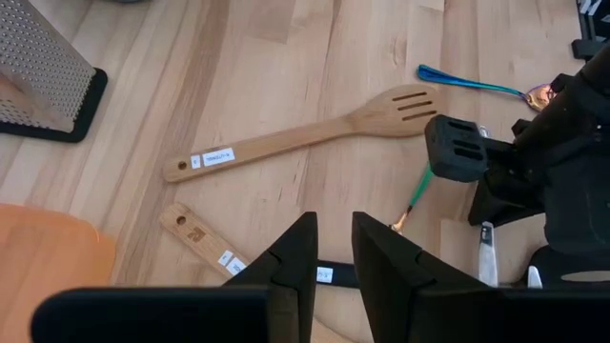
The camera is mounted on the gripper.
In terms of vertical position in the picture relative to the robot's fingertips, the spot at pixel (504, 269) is further down.
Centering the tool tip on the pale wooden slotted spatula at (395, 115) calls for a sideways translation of 8.1 centimeters to the right.
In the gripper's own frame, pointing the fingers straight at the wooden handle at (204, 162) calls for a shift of 10.5 centimeters to the left and 3.0 centimeters down.
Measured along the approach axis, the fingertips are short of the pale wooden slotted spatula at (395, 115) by 23.0 centimeters.
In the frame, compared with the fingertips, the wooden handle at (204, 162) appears higher.
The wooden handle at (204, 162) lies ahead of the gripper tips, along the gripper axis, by 17.2 centimeters.
